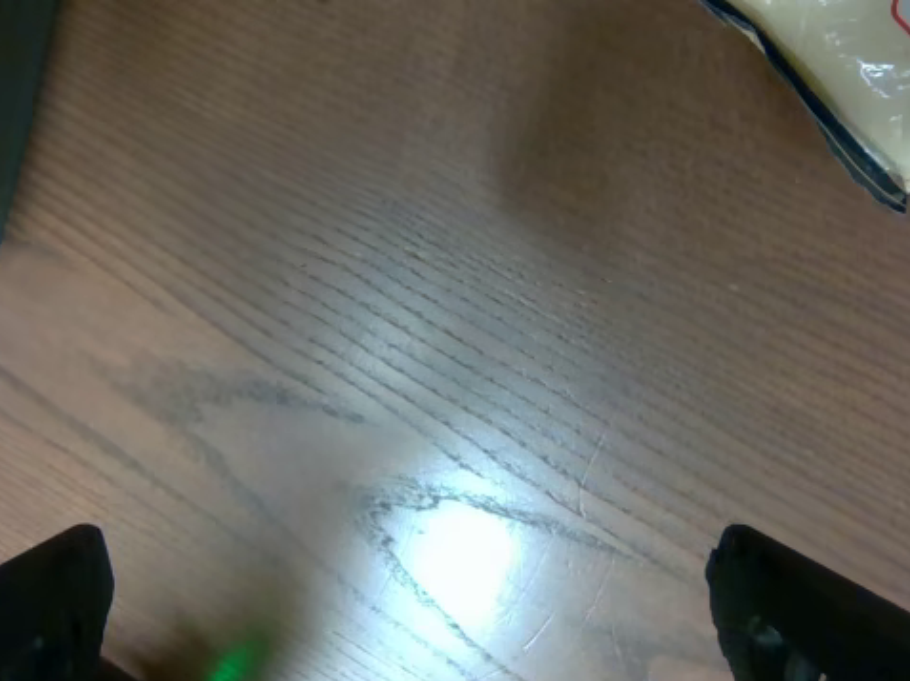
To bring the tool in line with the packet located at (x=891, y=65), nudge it right.
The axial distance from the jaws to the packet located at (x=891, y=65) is 7.4 cm.
